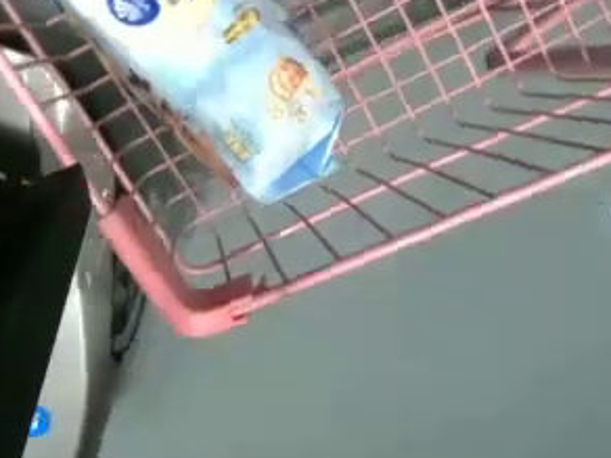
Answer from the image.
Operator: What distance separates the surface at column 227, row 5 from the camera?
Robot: about 12.5 in
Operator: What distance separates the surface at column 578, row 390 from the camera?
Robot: about 45.7 in
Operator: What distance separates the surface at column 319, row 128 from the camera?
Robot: about 13.2 in
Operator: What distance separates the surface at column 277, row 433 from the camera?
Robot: about 44.7 in
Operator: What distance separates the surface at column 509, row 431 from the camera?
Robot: about 46.6 in
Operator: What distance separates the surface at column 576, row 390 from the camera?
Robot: about 45.7 in
